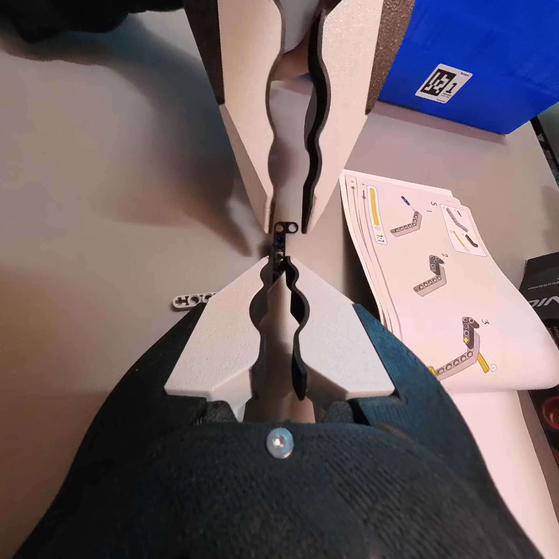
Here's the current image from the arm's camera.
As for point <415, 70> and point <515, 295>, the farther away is point <415, 70>.
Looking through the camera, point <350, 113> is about 0.11 m away.
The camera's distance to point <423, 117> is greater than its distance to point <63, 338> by 0.14 m.
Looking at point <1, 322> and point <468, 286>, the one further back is point <468, 286>.
